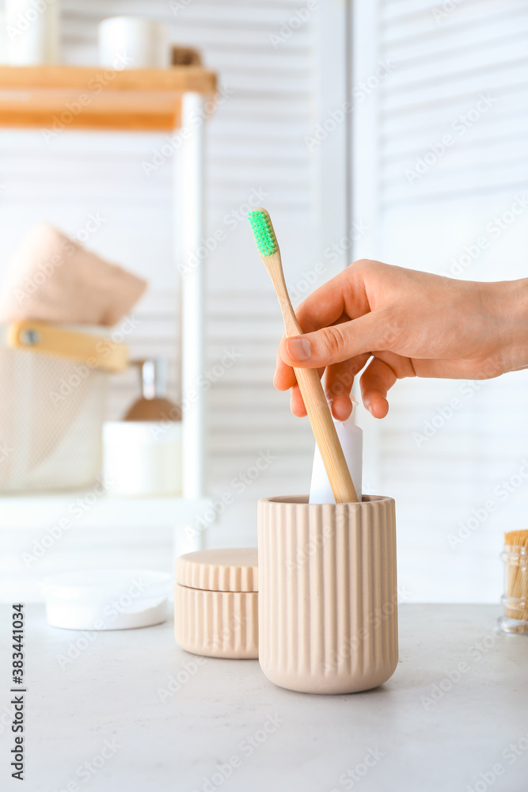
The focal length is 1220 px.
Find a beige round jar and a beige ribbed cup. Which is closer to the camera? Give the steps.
Beige round jar: pixel (218, 603), depth ≈ 71.2 cm
Beige ribbed cup: pixel (328, 593), depth ≈ 64.0 cm
Comparison: 64.0 < 71.2
Closer: beige ribbed cup
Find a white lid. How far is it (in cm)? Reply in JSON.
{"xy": [107, 584], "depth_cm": 80.9}
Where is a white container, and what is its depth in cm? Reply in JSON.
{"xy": [106, 598], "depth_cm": 77.6}
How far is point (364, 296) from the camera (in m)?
0.817
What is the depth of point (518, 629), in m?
0.762
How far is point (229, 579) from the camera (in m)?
0.711
